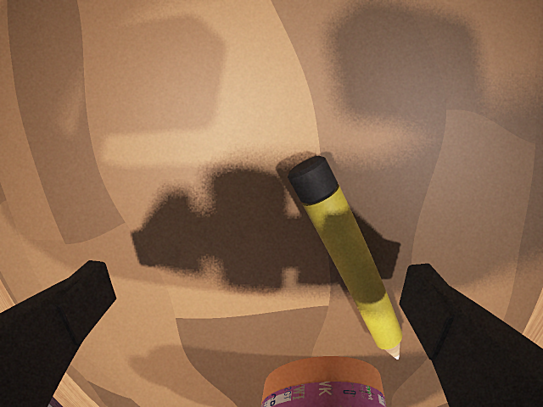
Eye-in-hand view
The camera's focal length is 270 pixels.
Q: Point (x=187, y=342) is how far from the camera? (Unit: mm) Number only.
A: 121
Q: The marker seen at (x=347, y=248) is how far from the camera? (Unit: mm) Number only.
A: 78
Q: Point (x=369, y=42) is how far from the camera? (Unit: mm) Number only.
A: 67
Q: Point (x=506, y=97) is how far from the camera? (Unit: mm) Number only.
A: 65
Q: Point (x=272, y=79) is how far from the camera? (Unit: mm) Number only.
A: 74
